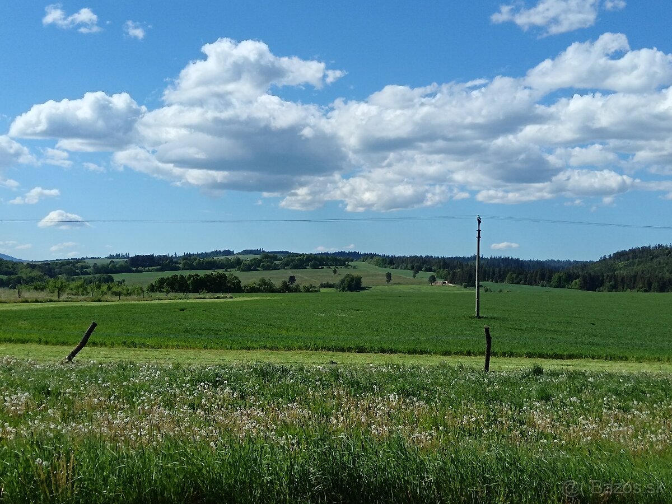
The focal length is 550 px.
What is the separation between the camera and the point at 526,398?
43.5ft

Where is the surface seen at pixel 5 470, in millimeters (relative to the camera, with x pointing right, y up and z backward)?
(-3429, -2266, -5691)

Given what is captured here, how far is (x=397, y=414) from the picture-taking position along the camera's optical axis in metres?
10.8

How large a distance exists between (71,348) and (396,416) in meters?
23.9

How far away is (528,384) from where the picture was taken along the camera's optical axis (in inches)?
597

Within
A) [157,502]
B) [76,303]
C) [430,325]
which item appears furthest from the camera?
[76,303]

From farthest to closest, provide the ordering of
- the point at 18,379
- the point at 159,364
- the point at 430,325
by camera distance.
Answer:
the point at 430,325 → the point at 159,364 → the point at 18,379

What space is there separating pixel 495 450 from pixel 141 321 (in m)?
46.7

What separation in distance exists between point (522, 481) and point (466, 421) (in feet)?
14.8

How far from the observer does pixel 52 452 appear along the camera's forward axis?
6.09 metres

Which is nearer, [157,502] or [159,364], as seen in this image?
[157,502]

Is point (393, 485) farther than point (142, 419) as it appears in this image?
No

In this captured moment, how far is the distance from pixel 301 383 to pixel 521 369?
32.9 feet

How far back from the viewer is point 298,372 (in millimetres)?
16297

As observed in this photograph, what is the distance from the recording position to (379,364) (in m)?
20.6

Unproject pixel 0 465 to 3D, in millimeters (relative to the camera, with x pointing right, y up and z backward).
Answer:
(-3552, -2260, -5797)

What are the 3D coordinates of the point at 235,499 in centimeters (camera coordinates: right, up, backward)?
(-101, -249, -551)

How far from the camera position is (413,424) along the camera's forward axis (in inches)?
399

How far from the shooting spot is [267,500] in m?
5.48

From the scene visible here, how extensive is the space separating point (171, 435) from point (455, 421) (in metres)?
5.31

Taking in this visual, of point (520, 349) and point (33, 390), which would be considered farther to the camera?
point (520, 349)

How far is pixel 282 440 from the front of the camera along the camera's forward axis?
285 inches

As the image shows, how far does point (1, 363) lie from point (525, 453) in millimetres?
16545
